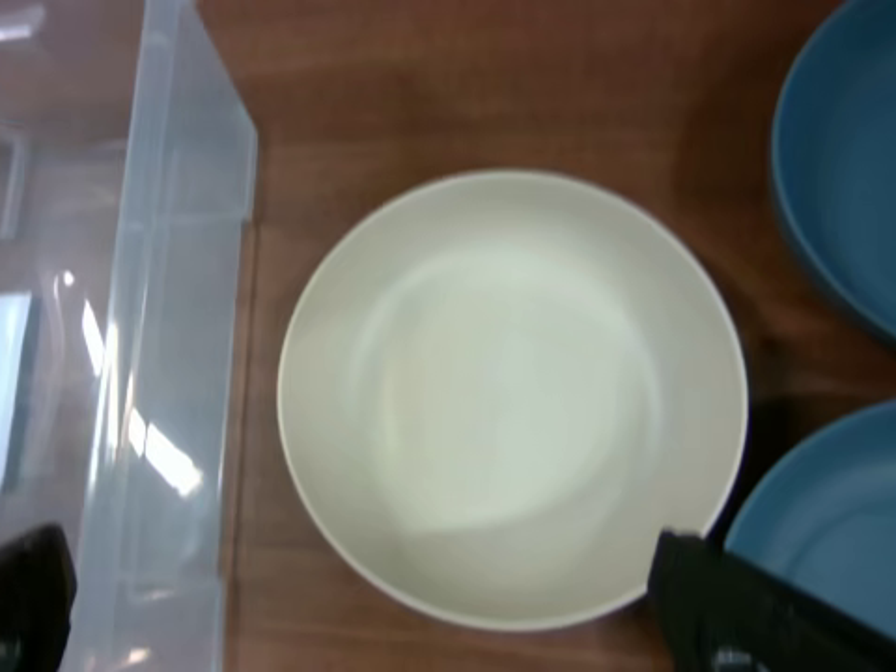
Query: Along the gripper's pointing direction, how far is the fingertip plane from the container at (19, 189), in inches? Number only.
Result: 13.0
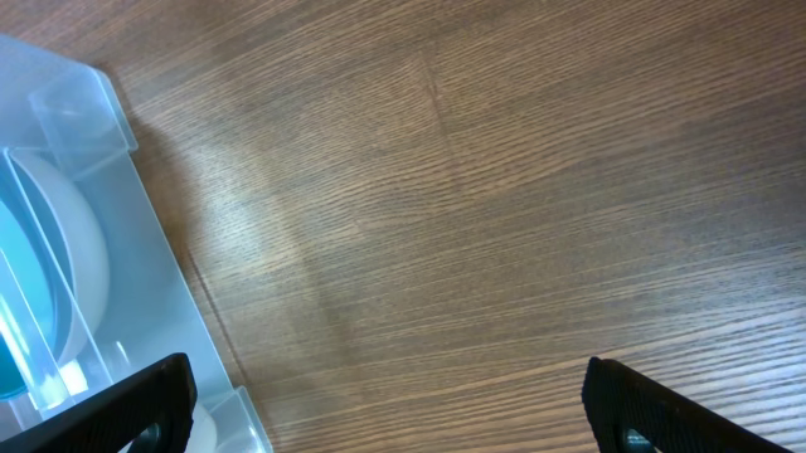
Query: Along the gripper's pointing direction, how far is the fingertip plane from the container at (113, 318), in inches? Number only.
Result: 5.2
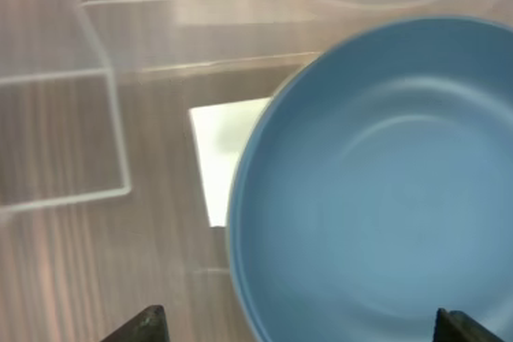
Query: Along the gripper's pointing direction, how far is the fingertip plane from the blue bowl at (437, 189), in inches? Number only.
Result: 6.6
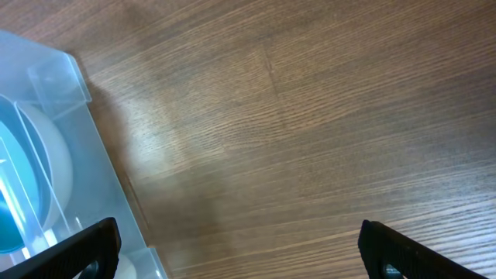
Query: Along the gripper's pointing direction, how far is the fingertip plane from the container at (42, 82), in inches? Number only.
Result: 7.4
